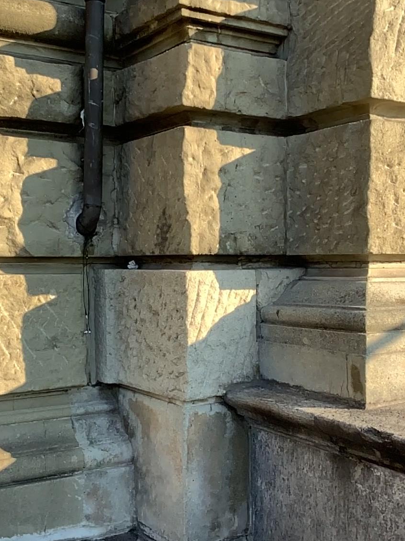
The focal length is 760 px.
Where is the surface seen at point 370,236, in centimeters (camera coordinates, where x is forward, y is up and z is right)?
(248, 11, 55)

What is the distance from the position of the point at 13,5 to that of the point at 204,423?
1678 millimetres

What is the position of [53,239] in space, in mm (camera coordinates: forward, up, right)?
(2914, 117, -566)

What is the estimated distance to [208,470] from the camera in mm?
2719

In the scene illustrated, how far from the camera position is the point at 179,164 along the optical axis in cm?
263

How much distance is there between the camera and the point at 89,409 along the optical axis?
2968 millimetres

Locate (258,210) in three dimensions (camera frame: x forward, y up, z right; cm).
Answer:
(280, 22, 21)

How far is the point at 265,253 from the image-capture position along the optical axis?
108 inches

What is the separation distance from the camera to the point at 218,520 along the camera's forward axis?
275 cm

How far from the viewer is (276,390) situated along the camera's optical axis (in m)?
2.63

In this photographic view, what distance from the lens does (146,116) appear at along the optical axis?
2709mm

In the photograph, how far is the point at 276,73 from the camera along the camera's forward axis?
2.84m

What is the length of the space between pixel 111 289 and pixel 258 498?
967mm

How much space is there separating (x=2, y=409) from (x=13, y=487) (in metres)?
0.29

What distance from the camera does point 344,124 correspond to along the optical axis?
8.56 ft
